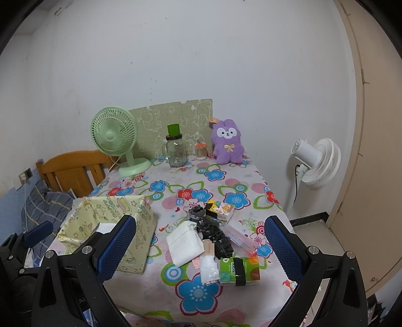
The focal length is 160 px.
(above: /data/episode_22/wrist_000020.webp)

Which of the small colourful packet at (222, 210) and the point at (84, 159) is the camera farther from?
point at (84, 159)
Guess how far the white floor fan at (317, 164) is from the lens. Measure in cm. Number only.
61.0
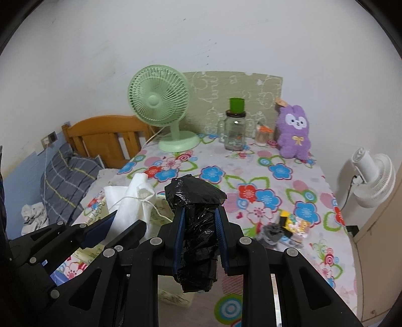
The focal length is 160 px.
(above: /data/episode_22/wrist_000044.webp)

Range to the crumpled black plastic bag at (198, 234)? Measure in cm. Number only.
11.7
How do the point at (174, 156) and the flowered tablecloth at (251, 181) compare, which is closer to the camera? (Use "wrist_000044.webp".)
flowered tablecloth at (251, 181)
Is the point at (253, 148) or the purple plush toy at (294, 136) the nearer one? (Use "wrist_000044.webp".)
purple plush toy at (294, 136)
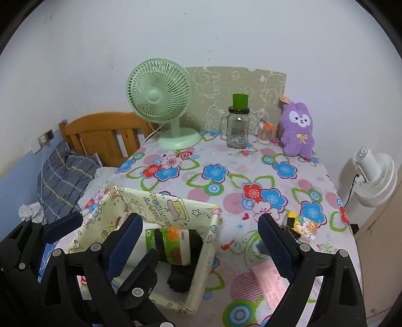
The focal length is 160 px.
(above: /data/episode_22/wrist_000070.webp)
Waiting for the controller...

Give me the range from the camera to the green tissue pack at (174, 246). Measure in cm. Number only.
19.1
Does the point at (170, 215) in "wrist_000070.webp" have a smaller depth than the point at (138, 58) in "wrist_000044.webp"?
Yes
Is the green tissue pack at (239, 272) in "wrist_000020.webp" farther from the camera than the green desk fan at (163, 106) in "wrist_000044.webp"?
No
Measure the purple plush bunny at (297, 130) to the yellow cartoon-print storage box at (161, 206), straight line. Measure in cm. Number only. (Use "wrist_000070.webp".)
49.8
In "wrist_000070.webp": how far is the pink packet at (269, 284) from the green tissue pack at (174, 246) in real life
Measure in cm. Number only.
16.8
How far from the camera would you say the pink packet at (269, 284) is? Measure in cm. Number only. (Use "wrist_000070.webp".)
18.3
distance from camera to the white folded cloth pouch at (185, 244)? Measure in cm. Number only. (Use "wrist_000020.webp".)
28.6
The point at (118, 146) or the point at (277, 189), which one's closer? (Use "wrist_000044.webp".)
point at (277, 189)
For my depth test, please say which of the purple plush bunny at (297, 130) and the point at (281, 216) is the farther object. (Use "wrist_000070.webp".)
purple plush bunny at (297, 130)
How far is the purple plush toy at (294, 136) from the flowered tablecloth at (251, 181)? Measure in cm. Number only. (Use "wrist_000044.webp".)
25.1
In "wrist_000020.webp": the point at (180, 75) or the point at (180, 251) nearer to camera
point at (180, 251)
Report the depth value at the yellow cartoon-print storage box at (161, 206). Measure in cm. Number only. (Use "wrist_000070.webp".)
24.5
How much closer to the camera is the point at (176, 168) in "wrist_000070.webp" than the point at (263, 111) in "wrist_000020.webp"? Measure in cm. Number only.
25.0
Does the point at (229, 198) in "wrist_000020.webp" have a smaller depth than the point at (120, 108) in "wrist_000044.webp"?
Yes
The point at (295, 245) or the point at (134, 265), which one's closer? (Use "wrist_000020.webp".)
point at (295, 245)
